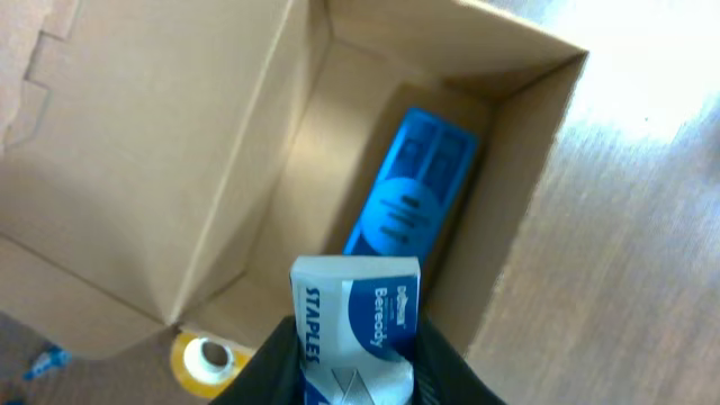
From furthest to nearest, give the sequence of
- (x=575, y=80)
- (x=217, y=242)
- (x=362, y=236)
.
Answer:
(x=362, y=236) > (x=217, y=242) > (x=575, y=80)

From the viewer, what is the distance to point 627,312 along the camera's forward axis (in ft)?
0.908

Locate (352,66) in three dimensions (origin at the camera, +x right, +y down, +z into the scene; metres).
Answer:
(-0.006, -0.098, 0.263)

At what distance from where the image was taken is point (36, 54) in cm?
18.8

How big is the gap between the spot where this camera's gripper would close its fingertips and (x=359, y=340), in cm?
2.1

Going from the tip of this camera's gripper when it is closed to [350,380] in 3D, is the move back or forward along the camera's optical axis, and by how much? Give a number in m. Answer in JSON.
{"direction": "back", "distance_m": 0.019}

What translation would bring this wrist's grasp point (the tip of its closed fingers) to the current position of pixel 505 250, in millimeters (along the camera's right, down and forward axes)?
(71, -11, 79)

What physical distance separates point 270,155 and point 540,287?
218 mm

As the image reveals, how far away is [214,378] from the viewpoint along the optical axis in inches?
10.13

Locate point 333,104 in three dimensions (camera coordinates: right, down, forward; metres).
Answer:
(-0.019, -0.072, 0.264)

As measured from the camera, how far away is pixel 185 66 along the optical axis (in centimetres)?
17.2

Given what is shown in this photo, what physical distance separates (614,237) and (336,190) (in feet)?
0.696

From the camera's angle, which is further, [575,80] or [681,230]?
[681,230]

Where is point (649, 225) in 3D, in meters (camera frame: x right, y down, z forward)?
(0.218, 0.017, 0.273)

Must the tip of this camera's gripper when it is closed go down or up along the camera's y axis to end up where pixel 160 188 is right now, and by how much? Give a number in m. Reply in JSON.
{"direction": "up", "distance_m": 0.041}

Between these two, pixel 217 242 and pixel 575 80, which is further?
pixel 217 242

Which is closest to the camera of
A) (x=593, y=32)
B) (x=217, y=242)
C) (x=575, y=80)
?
(x=575, y=80)

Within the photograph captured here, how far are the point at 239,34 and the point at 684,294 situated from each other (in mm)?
355

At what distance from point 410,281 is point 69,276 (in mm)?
184

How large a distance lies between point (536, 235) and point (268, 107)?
210mm

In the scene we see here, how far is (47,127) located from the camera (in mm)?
185

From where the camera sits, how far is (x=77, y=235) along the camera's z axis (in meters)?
0.179

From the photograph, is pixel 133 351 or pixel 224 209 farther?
pixel 133 351

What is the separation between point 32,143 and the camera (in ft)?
0.613

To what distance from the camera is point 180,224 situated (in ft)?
0.563

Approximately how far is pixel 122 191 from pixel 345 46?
17.2cm

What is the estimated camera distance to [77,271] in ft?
0.584
